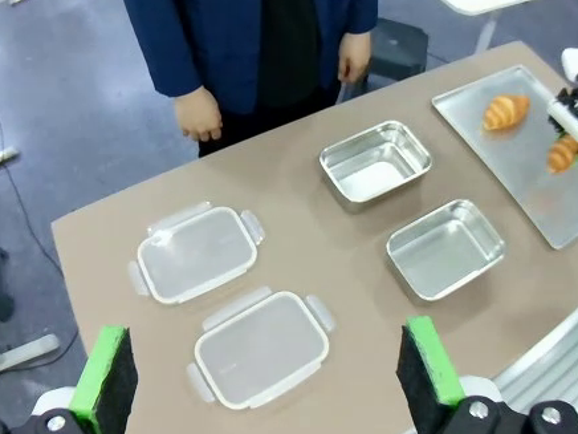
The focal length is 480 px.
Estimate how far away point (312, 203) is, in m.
0.846
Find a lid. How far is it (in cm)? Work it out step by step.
Position in the image: (269, 347)
Endpoints: (207, 383), (317, 321)
Size in the image = √((317 − 207)² + (383 − 321)²) = 126 px
Real size ≈ 19.4 cm
Distance = focal length × real size ÷ size in the image = 480 × 19.4 ÷ 126 = 73.9 cm
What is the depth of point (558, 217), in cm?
81.2
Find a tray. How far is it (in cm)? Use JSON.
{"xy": [564, 203], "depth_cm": 82.6}
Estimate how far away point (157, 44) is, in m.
0.737
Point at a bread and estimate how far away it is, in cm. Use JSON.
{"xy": [508, 108], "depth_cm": 90.0}
